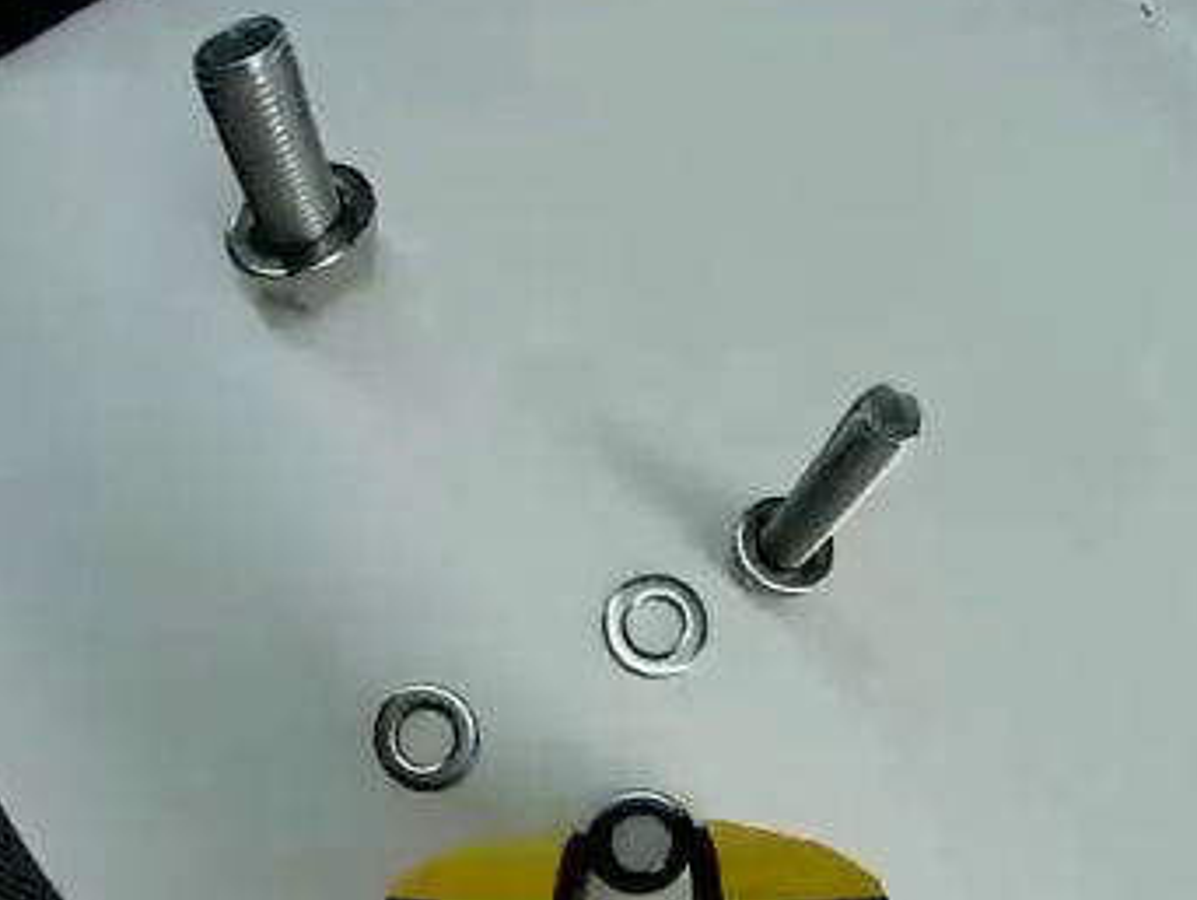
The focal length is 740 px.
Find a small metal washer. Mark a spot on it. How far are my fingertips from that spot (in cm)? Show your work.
Where the fingertips would meet: at (664, 809), depth: about 12.8 cm
Small metal washer: at (649, 590), depth: about 14.0 cm
Forward = object depth - fingertip depth = 14.0 - 12.8 = 1.2 cm
Right of the fingertips: about -0.2 cm
Down from the fingertips: about -4.0 cm
Distance = sqrt(forward^2 + right^2 + down^2) = sqrt(1.2^2 + (-0.2)^2 + (-4.0)^2) = 4.2 cm
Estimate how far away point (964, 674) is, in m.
0.14
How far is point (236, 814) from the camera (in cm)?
12.0
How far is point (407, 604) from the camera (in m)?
0.14
